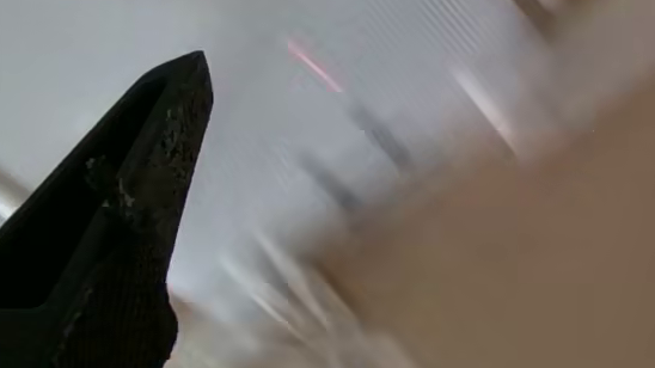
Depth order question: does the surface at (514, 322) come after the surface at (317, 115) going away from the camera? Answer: No
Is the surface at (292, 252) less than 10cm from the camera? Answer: No
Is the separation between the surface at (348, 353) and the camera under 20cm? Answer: No
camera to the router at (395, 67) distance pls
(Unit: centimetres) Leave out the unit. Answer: 35.7
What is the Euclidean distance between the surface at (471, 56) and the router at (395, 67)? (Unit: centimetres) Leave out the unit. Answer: 3.6
